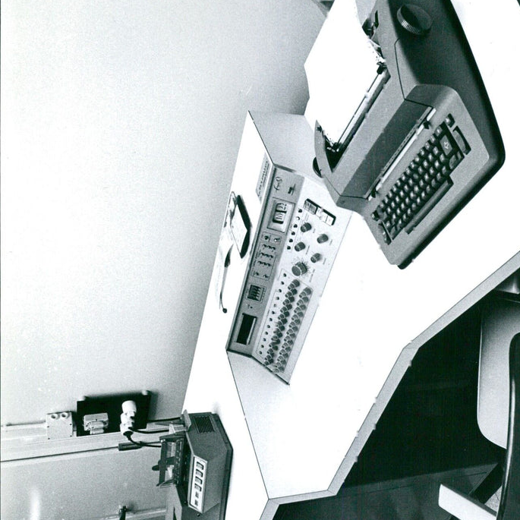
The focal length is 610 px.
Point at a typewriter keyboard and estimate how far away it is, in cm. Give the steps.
Position in the image: (421, 181)
Endpoints: (382, 234), (459, 129)
Size in pixels = sqrt((459 - 382)^2 + (234 - 129)^2) = 130 px
True size ≈ 24.0 cm
Depth = focal length * true size / size in pixels = 610 * 24.0 / 130 = 112.6 cm
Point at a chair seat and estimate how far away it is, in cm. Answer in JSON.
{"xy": [499, 386], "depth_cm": 143.8}
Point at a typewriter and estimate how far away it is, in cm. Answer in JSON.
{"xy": [414, 125], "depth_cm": 110.4}
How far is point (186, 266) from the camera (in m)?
2.02
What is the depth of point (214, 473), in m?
1.72
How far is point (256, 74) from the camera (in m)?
1.66
